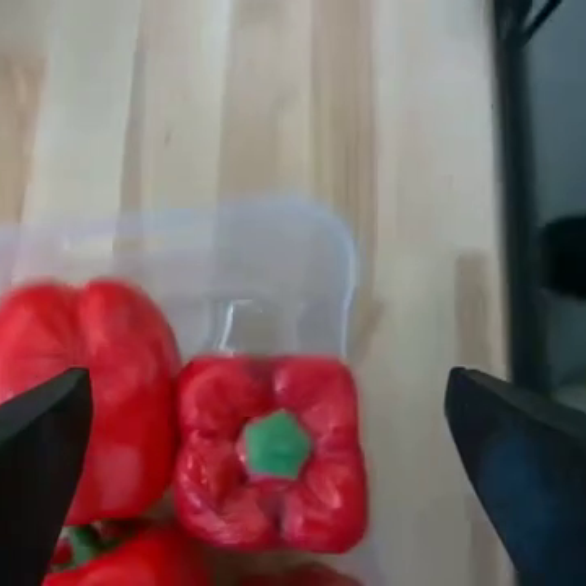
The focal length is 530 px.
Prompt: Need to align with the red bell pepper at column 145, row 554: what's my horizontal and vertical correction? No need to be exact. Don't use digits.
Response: Three centimetres to the left, then eight centimetres down.

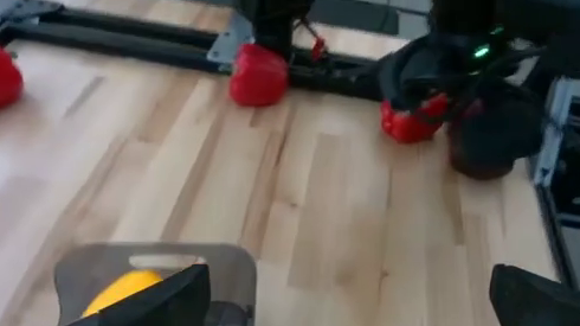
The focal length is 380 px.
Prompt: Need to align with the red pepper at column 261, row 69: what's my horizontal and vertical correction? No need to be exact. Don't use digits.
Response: Eight centimetres to the left, then six centimetres up.

